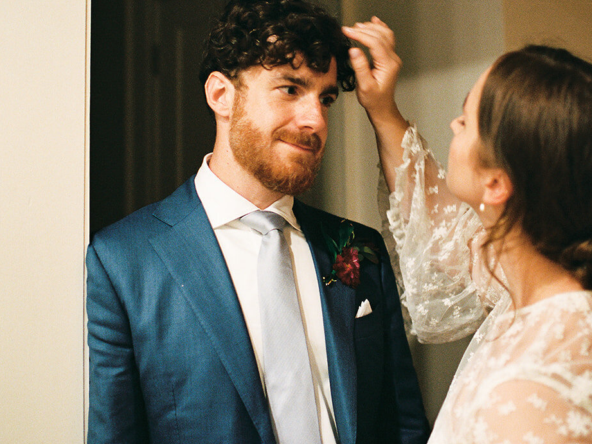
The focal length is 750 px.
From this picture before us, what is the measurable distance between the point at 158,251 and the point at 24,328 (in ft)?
1.05

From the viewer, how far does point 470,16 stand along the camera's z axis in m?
1.36

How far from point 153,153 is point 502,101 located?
2.15ft

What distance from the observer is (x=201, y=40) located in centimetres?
139

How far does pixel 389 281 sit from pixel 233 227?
31 cm

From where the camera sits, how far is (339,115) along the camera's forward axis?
138cm

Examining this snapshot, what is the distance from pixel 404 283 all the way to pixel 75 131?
2.28 ft

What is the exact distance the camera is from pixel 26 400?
1491mm

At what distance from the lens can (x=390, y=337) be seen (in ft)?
4.65

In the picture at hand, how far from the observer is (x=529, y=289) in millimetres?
1316

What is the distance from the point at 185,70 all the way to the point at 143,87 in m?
0.09

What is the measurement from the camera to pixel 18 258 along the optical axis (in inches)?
58.0

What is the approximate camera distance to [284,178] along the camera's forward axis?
138 centimetres

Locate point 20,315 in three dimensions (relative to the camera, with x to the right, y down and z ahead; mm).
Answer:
(-526, 178, 1481)

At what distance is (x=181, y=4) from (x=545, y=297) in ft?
2.81

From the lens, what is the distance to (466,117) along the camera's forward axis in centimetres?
134

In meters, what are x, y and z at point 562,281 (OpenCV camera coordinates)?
(0.47, 0.10, 1.30)

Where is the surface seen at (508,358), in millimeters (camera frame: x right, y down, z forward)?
(370, 237, 1295)
